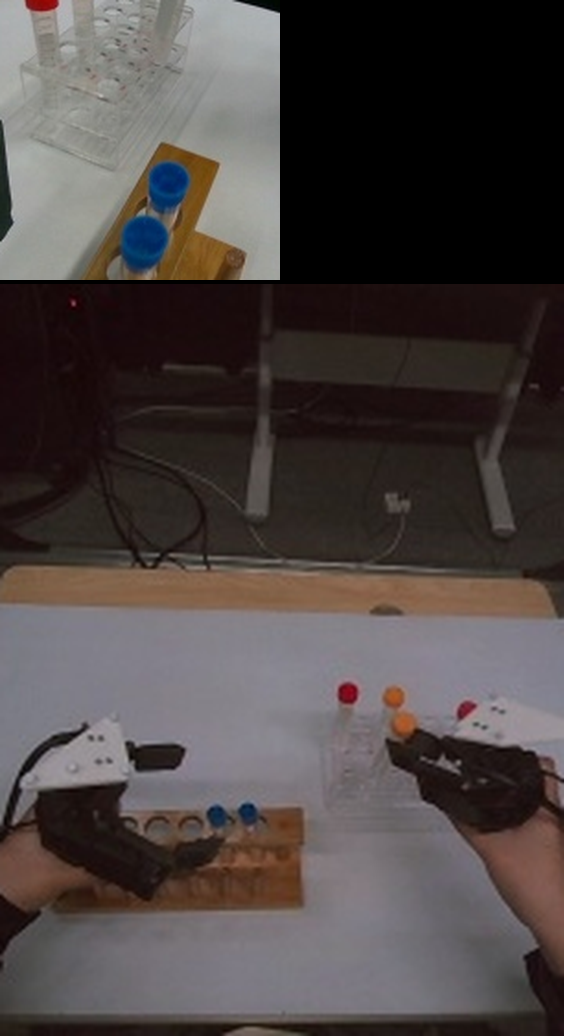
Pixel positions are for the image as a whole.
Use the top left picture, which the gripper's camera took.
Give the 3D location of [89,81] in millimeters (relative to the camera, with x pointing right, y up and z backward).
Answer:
(-35, 41, -280)

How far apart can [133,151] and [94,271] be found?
0.566 feet

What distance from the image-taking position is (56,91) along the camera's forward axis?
11.98 inches

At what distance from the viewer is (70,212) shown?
290 mm

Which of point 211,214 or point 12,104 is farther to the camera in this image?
point 12,104

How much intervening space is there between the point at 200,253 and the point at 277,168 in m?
0.12

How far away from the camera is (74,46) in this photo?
32.0 cm

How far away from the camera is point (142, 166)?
0.32m

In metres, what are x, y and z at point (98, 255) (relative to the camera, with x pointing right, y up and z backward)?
(-0.017, -0.049, -0.174)

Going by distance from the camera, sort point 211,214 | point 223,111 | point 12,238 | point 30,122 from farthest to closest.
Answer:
point 223,111, point 30,122, point 211,214, point 12,238

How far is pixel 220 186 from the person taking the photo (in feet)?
1.03

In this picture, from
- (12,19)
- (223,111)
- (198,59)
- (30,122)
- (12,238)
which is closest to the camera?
(12,238)

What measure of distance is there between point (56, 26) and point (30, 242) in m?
0.14

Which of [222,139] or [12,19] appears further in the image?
[12,19]

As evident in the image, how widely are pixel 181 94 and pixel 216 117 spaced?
43 millimetres

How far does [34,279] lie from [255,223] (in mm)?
156

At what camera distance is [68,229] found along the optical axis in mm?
281

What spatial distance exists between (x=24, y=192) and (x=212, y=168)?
15.2 centimetres

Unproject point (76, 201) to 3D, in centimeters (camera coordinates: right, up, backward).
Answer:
(-4.6, -4.5, -29.7)

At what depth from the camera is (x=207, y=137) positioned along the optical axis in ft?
1.16

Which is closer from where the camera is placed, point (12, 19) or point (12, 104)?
point (12, 104)

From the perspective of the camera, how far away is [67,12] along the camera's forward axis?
19.31 inches

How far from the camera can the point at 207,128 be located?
36.0 centimetres
